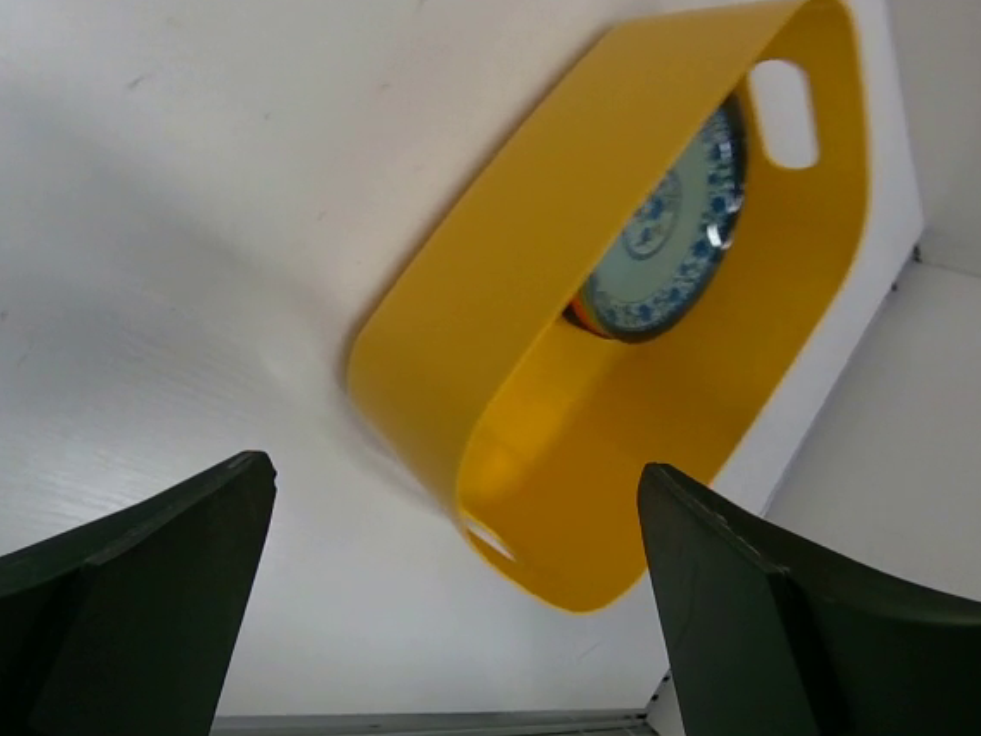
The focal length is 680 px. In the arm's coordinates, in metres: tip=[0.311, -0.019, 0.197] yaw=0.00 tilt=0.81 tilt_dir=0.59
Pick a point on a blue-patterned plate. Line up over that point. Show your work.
Blue-patterned plate: at (664, 257)
Spot straight below the gripper: (166, 278)
Error right in the picture: about 0.274 m
Error up in the picture: about -0.028 m (as if seen from straight overhead; perspective puts the point's pixel above the landing spot)
Picture right, in the arm's axes = (cos(yaw), sin(yaw)) = (cos(0.00), sin(0.00)) = (1.000, 0.000)
Picture up, in the arm's axes = (-sin(yaw), cos(yaw)) = (0.000, 1.000)
Move = error right * picture right + error up * picture up = 0.274 * (1.000, 0.000) + (-0.028) * (0.000, 1.000) = (0.274, -0.028) m
Target = tip + move = (0.311, -0.019) + (0.274, -0.028) = (0.585, -0.047) m
Distance to move = sqrt(0.274^2 + (-0.028)^2) = 0.275 m
Lined up already (within 0.02 m)? 0.275 >= 0.02, so no
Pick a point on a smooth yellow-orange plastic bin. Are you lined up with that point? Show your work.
Smooth yellow-orange plastic bin: at (531, 421)
Spot straight below the gripper: (166, 278)
Error right in the picture: about 0.215 m
Error up in the picture: about -0.142 m
Picture right, in the arm's axes = (cos(yaw), sin(yaw)) = (cos(0.00), sin(0.00)) = (1.000, 0.000)
Picture up, in the arm's axes = (-sin(yaw), cos(yaw)) = (0.000, 1.000)
Move = error right * picture right + error up * picture up = 0.215 * (1.000, 0.000) + (-0.142) * (0.000, 1.000) = (0.215, -0.142) m
Target = tip + move = (0.311, -0.019) + (0.215, -0.142) = (0.526, -0.161) m
Distance to move = sqrt(0.215^2 + (-0.142)^2) = 0.258 m
Lined up (within 0.02 m)? 0.258 >= 0.02, so no
